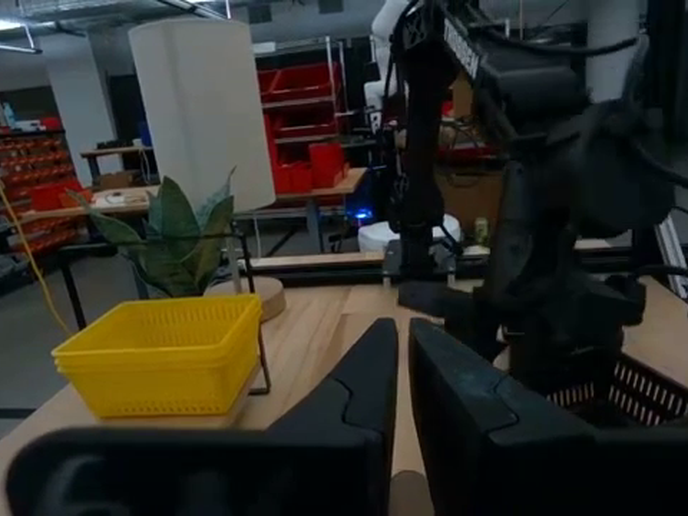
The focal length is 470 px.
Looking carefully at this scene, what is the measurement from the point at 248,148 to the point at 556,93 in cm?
43.9

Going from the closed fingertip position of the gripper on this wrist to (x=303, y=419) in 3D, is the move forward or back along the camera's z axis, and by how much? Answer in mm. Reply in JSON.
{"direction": "back", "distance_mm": 49}

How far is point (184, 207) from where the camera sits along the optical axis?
1.651 ft

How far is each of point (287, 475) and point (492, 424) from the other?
0.035 metres

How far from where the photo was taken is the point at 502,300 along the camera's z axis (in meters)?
0.337

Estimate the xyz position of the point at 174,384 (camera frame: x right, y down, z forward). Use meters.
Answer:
(-0.144, 0.108, 0.400)

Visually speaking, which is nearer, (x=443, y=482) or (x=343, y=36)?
(x=443, y=482)

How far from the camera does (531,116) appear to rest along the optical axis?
0.340 metres

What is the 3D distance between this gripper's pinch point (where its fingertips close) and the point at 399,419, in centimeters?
37.6

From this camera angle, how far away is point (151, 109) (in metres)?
0.624

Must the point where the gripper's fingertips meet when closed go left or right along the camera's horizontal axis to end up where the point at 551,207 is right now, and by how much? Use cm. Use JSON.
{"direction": "right", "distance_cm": 12.5}

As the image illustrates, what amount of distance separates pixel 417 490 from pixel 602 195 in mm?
261

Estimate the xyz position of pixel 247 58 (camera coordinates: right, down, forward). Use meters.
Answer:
(-0.134, -0.278, 0.653)

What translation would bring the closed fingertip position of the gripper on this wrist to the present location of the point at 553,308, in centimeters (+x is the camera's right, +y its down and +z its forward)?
(13.3, 1.6, 21.1)

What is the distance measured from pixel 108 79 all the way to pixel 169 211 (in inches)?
200.01

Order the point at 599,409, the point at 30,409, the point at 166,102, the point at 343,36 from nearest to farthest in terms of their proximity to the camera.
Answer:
the point at 599,409 → the point at 166,102 → the point at 30,409 → the point at 343,36

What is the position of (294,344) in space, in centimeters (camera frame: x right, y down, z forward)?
(-6.6, 11.7, 62.9)

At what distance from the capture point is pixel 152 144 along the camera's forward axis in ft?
2.106

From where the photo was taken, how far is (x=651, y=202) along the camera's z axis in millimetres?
270

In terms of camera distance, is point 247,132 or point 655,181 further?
point 247,132

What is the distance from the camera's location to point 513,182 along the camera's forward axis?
0.341 m

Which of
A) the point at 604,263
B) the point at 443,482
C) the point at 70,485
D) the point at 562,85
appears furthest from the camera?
the point at 604,263

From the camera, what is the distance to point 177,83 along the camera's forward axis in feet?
1.948

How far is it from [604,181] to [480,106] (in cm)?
13.7

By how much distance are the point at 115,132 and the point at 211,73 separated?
16.016 ft

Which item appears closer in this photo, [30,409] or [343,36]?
[30,409]

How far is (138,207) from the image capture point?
256.6 centimetres
